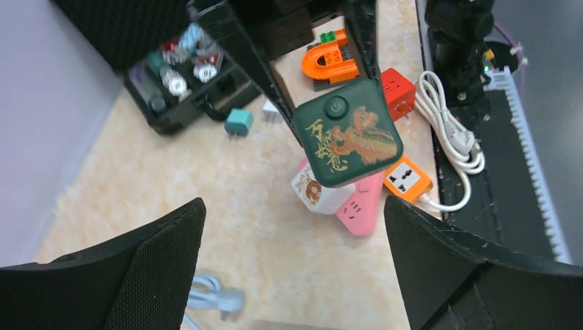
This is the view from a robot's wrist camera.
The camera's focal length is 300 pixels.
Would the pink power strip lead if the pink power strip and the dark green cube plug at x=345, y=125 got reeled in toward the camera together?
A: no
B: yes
A
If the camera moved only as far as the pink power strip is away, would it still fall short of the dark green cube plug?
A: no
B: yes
A
